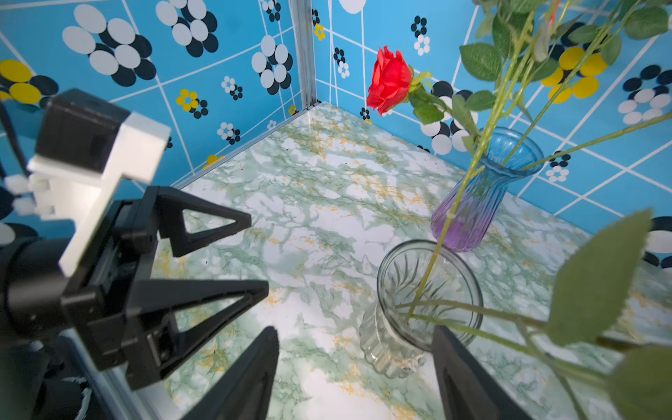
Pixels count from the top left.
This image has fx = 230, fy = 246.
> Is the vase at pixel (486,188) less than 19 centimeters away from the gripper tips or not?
No
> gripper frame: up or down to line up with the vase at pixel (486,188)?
Down
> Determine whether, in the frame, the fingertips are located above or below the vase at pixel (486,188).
Below
